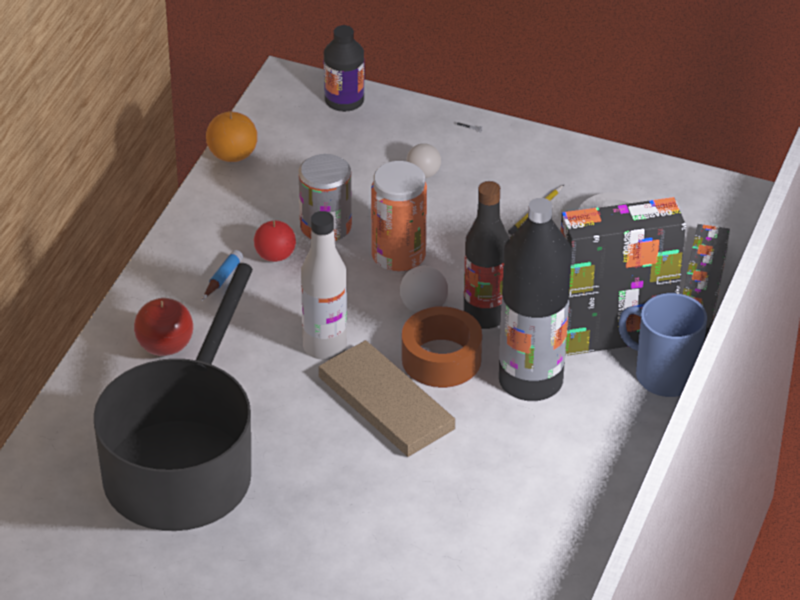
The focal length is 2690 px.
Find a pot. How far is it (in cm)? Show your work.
Position in the image: (177, 434)
Endpoints: (99, 396), (247, 396)
Apparent span = 247 − 99 = 148 px
Real span ≈ 19.0 cm
Depth = focal length × real span ÷ apparent span = 2690 × 19.0 ÷ 148 = 345.3 cm
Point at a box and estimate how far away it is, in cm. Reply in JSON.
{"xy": [387, 398], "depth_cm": 356.7}
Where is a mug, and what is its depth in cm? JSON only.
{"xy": [667, 342], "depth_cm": 353.4}
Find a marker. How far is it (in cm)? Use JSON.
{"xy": [223, 272], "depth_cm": 375.0}
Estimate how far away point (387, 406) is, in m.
3.556
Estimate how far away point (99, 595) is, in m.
3.348
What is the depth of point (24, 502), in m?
3.460
